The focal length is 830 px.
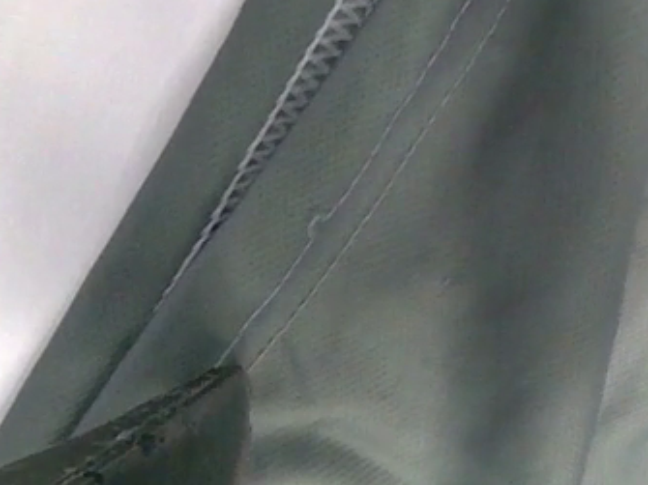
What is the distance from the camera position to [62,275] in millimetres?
149

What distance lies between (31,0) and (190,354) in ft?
0.206

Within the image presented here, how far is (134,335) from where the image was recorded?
0.155 m

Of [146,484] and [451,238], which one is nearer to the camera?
[146,484]

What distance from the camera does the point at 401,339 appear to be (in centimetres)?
16.3

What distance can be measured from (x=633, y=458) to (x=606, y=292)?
44 mm

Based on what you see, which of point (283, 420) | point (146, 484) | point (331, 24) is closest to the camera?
point (146, 484)

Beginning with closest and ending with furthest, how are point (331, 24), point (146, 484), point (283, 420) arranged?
point (146, 484) < point (331, 24) < point (283, 420)

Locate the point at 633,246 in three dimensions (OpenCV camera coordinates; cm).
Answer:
(6.5, 0.1, 16.6)

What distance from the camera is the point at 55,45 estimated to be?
5.47 inches

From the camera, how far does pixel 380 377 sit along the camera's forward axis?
0.542ft

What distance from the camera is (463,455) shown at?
6.85 inches

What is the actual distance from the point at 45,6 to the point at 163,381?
0.065 m

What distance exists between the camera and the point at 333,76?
147 millimetres

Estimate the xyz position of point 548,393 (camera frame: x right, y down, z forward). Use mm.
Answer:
(48, 33, 173)

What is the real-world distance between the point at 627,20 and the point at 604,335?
0.215 feet

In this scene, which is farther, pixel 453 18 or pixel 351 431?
pixel 351 431

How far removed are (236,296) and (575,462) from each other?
0.280 feet

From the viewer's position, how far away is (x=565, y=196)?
16.0 centimetres

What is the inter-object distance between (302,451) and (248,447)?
0.013 meters

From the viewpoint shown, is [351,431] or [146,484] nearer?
[146,484]

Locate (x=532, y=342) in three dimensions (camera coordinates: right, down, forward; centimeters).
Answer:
(4.4, 2.1, 16.9)

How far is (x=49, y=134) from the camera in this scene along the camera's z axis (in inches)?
5.62
